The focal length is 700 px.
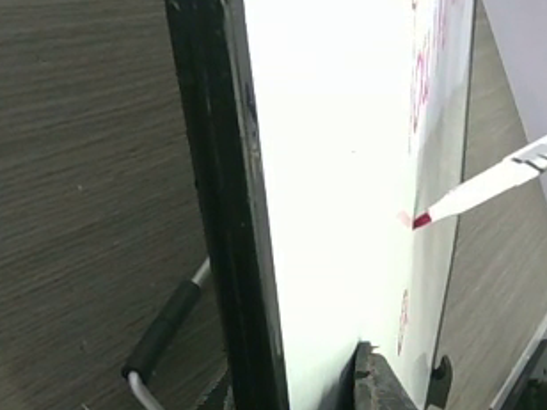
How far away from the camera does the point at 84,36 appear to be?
11.93 inches

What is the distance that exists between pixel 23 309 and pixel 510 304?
47.8 centimetres

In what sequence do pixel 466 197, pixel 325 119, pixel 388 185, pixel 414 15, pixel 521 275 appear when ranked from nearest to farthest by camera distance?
pixel 325 119, pixel 388 185, pixel 414 15, pixel 466 197, pixel 521 275

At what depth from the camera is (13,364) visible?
23.6 centimetres

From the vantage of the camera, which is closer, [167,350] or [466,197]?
[466,197]

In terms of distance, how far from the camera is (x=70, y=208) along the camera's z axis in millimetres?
273

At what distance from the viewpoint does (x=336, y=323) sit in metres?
0.127

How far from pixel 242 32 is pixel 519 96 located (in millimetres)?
756

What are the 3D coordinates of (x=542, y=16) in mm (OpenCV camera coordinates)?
(287, -200, 748)

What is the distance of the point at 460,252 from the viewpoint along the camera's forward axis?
55.4cm

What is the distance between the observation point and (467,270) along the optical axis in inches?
21.87

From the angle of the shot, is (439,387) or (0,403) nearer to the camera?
(0,403)

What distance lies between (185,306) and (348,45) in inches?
7.62

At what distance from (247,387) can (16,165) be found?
0.626 feet

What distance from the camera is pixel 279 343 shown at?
96 millimetres

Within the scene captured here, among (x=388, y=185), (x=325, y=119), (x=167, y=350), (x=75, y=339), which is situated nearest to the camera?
(x=325, y=119)

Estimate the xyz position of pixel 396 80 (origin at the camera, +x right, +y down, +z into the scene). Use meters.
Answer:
(0.031, -0.031, 0.179)

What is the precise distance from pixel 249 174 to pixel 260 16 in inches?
0.75

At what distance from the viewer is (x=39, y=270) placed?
0.836 feet

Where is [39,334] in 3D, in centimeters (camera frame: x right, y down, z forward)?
(-8.2, 4.6, 24.7)

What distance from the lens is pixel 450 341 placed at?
0.498 metres

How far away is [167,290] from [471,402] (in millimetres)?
299

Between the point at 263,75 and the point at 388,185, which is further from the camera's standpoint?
the point at 388,185
